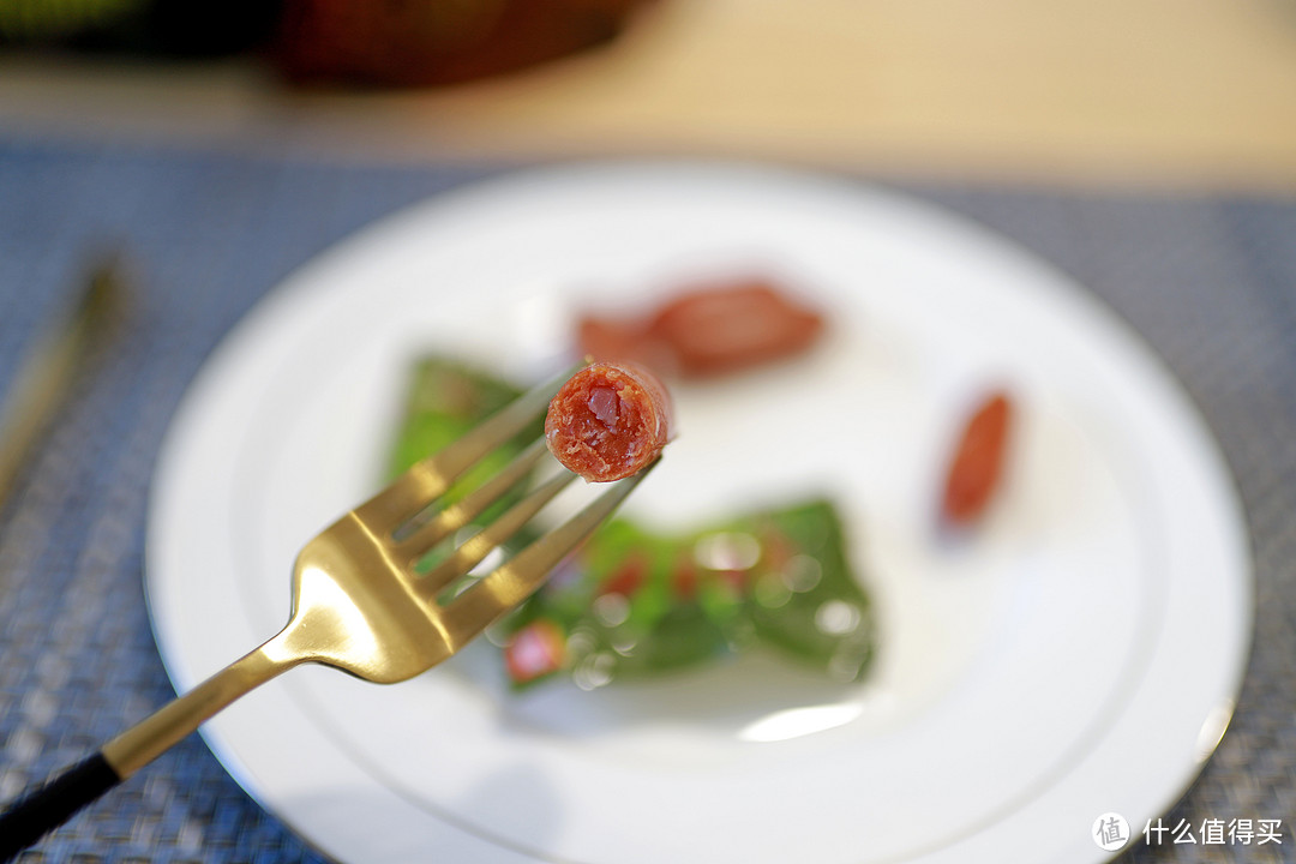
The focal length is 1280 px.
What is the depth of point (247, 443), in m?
0.23
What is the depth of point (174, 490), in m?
0.21
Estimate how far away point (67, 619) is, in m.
0.21
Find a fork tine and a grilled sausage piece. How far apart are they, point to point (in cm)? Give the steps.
Fork tine: at (459, 456), depth: about 18.0 cm
Grilled sausage piece: at (610, 421), depth: about 16.1 cm
Offset across the image: about 2.2 cm
Depth offset = 18.0 - 16.1 = 1.9 cm
Total distance = sqrt(offset across the image^2 + depth offset^2) = sqrt(2.2^2 + 1.9^2) = 2.9 cm
